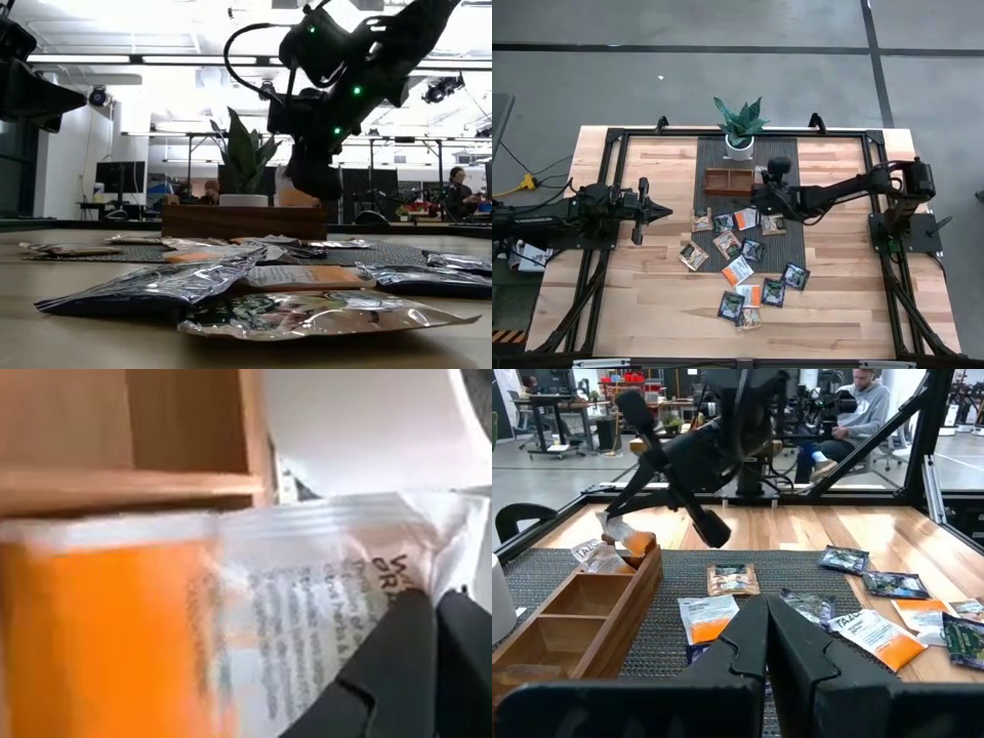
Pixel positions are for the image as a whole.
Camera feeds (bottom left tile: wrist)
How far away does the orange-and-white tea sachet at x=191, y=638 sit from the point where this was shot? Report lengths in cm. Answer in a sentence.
From where the picture was taken, the orange-and-white tea sachet at x=191, y=638 is about 11.5 cm away.
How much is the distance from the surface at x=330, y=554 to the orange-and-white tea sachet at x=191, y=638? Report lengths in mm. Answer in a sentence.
The orange-and-white tea sachet at x=191, y=638 lies at a distance from the surface at x=330, y=554 of about 25 mm.
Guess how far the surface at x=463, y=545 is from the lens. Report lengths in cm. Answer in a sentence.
In camera coordinates, the surface at x=463, y=545 has a depth of 10.7 cm.
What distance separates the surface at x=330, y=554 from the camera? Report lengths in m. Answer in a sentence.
The camera sees the surface at x=330, y=554 at a depth of 0.110 m.
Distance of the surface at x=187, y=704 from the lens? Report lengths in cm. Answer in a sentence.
The z-distance from the camera to the surface at x=187, y=704 is 11.4 cm.
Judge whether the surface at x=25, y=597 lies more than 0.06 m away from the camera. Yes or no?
yes
